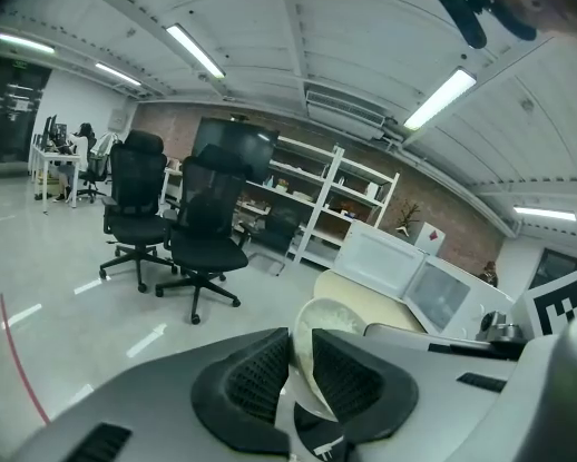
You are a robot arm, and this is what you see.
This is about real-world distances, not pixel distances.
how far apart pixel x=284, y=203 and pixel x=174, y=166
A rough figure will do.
about 10 feet
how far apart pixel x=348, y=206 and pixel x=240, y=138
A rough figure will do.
about 6 feet
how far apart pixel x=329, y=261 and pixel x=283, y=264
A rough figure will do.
about 3 feet
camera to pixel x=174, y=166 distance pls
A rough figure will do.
about 11 feet
